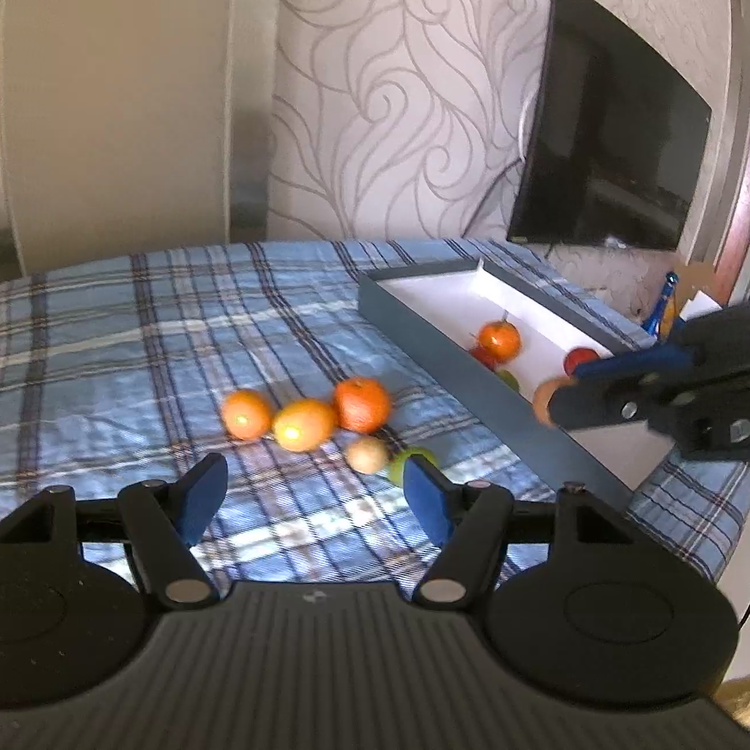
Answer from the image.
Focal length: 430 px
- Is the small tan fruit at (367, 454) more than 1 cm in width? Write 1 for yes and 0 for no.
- 1
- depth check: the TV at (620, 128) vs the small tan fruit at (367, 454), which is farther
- The TV.
